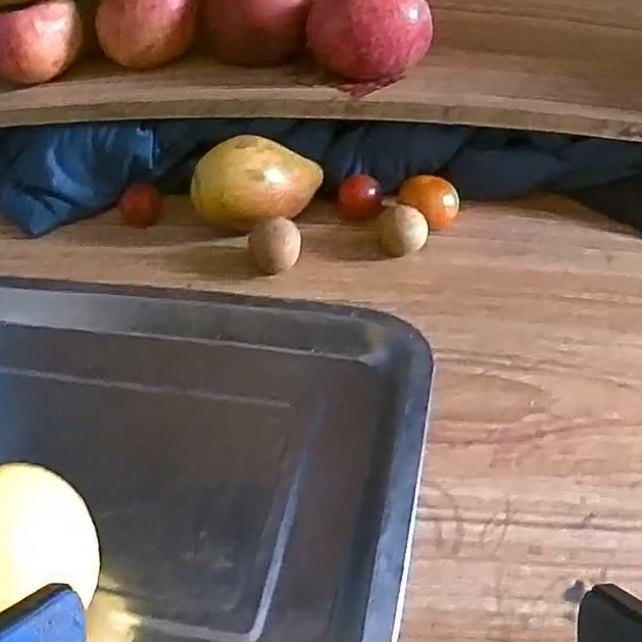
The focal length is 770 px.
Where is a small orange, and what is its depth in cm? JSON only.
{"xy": [427, 194], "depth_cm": 39.9}
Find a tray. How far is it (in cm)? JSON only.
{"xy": [240, 447], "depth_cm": 30.1}
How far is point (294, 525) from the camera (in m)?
0.274
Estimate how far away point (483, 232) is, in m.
0.409
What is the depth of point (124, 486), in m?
0.288
